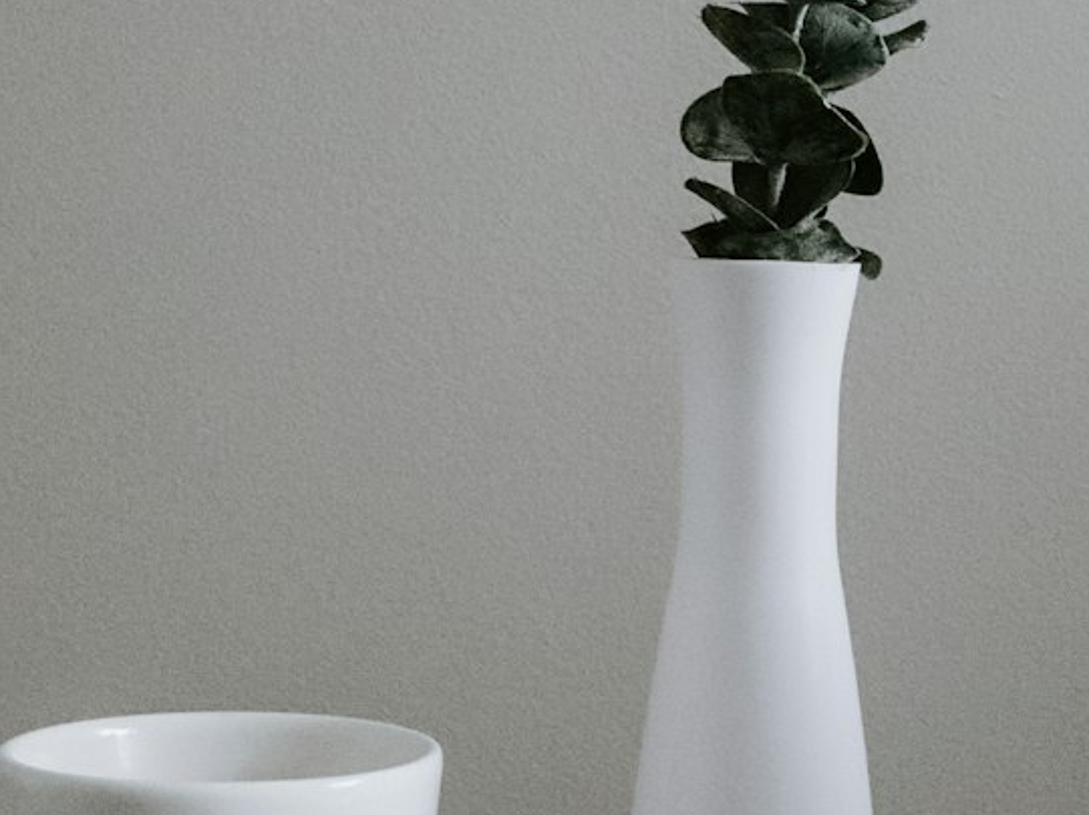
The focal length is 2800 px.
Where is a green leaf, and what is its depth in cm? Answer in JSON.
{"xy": [769, 121], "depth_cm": 54.4}
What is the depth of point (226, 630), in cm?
71.6
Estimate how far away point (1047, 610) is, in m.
0.717
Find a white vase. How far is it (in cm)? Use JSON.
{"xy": [753, 765], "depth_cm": 57.0}
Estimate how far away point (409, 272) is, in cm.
70.0
